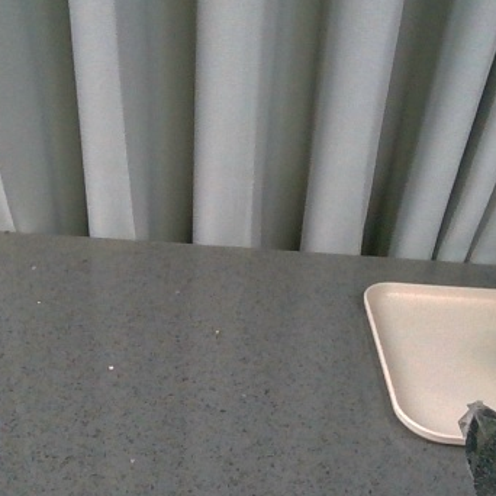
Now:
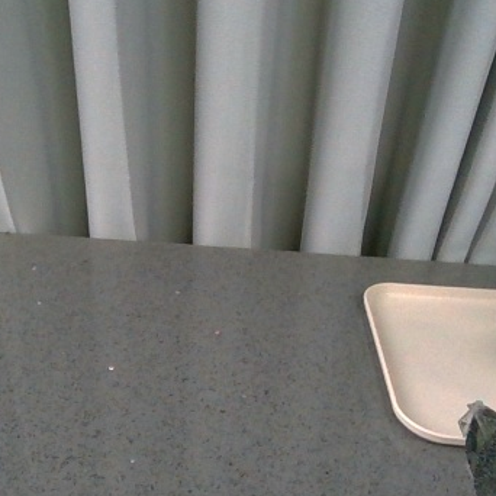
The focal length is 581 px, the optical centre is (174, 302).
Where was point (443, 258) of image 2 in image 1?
[443, 258]
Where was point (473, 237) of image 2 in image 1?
[473, 236]
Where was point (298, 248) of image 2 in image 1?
[298, 248]
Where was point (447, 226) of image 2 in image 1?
[447, 226]
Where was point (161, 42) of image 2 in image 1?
[161, 41]
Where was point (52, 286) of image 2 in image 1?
[52, 285]
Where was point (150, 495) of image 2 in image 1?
[150, 495]
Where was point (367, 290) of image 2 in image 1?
[367, 290]
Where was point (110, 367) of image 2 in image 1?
[110, 367]
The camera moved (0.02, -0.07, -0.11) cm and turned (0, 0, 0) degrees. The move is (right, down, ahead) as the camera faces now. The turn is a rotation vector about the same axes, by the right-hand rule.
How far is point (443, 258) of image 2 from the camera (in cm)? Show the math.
Match in image 1: (443, 258)
Lens distortion: small
Corrected for the turn = (443, 258) rotated by (0, 0, 0) degrees = (443, 258)
Shift in x = 443 - 443 = 0 px, too small to triangulate
Estimated depth ≈ 68.7 cm
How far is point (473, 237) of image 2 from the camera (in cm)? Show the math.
Match in image 1: (473, 236)
Lens distortion: small
Corrected for the turn = (473, 236) rotated by (0, 0, 0) degrees = (473, 236)
Shift in y = 236 - 237 = -1 px, too small to triangulate
Estimated depth ≈ 67.1 cm
